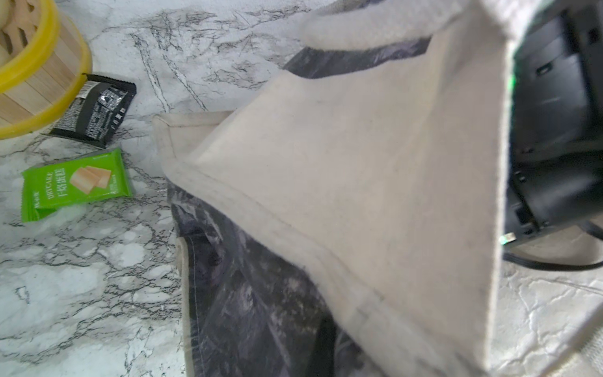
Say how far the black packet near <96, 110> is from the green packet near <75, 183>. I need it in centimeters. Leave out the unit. 7.1
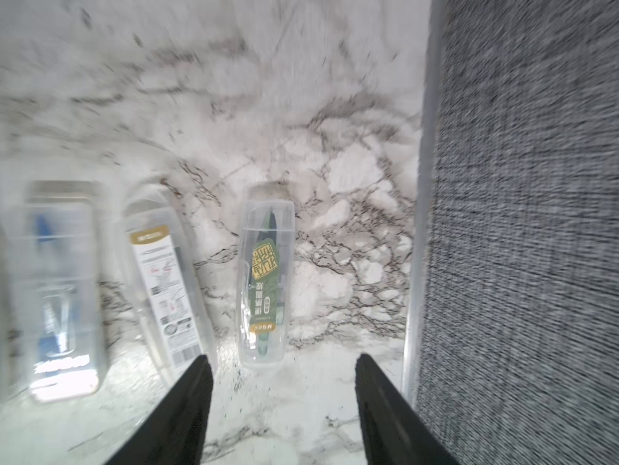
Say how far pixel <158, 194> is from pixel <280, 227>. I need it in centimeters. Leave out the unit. 9.4
